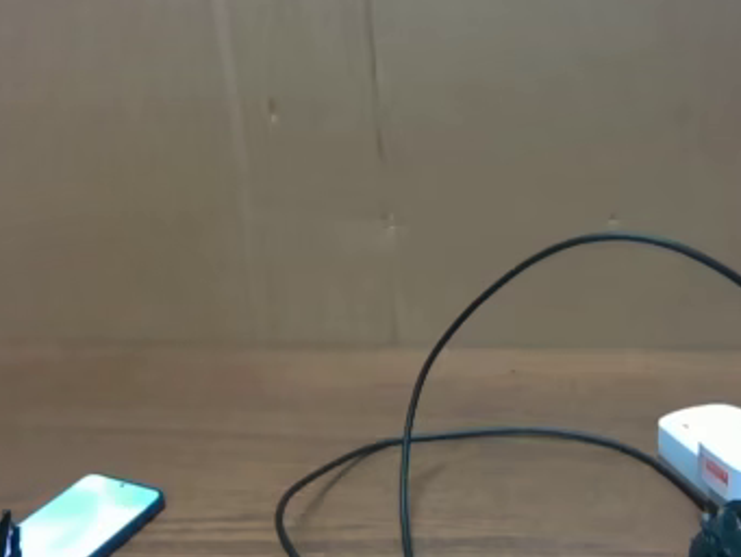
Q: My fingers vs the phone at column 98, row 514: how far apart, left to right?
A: left 0.177 m
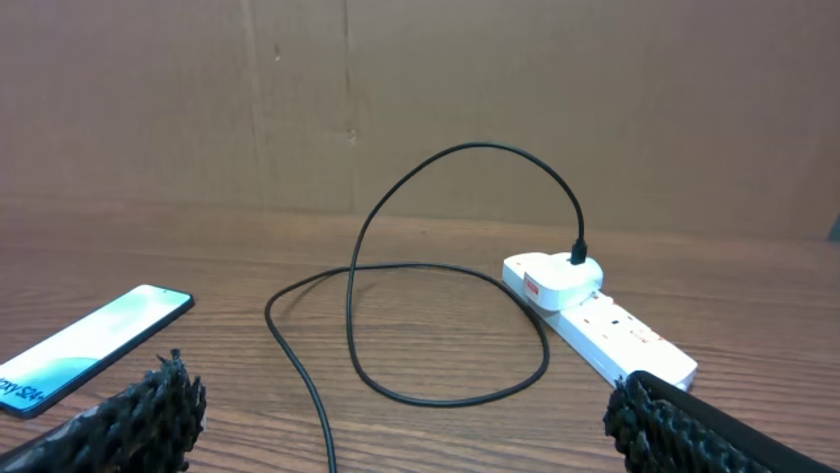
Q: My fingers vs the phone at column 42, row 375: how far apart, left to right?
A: left 0.299 m
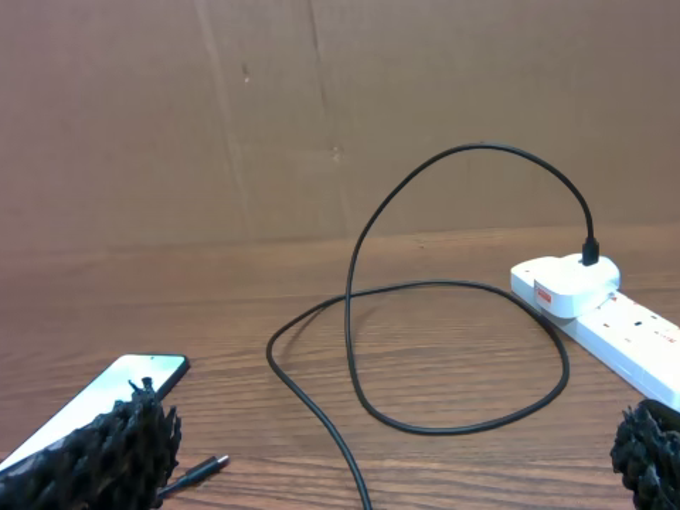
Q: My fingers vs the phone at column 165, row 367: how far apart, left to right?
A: left 0.218 m
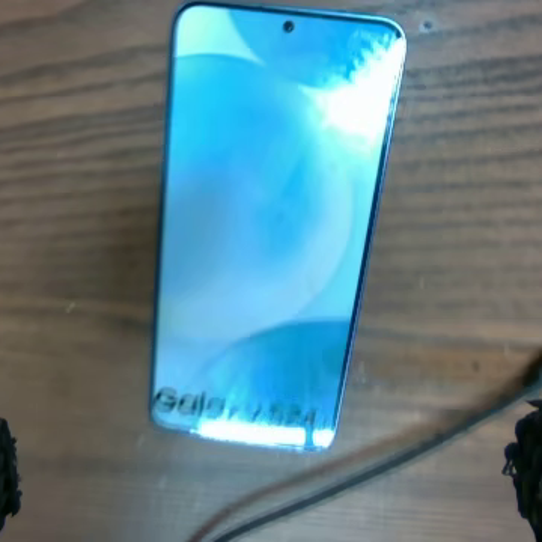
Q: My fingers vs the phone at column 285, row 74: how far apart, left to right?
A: right 0.012 m
